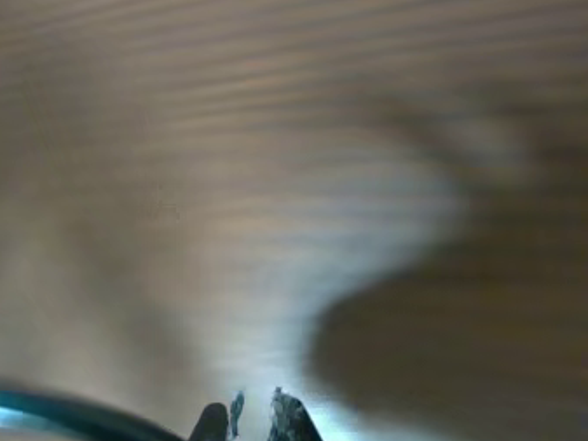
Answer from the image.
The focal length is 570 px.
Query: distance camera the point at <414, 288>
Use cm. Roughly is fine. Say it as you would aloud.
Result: ten centimetres
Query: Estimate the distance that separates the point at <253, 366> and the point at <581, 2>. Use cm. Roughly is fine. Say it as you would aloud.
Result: eight centimetres
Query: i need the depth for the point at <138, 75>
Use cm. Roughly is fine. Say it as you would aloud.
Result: twelve centimetres
